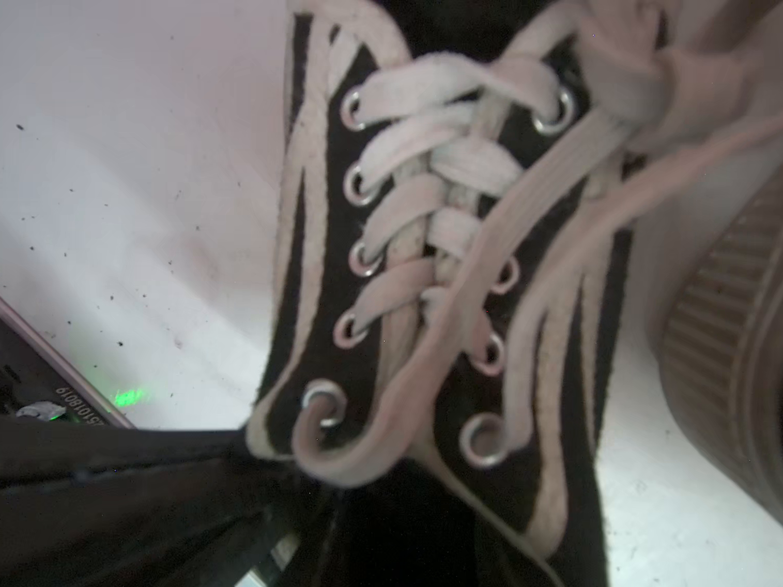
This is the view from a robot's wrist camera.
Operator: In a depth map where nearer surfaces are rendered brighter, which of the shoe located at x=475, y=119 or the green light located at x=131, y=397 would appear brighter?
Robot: the shoe
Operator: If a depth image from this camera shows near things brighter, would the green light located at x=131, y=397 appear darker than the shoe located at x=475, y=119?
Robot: yes
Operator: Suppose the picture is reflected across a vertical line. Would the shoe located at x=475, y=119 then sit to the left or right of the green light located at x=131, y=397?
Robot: left
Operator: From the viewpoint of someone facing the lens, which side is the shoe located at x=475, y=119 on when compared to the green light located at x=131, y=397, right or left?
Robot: left
